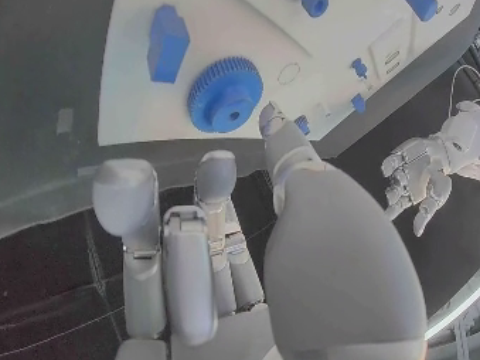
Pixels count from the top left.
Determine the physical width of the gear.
4.6 centimeters
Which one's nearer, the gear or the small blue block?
the small blue block
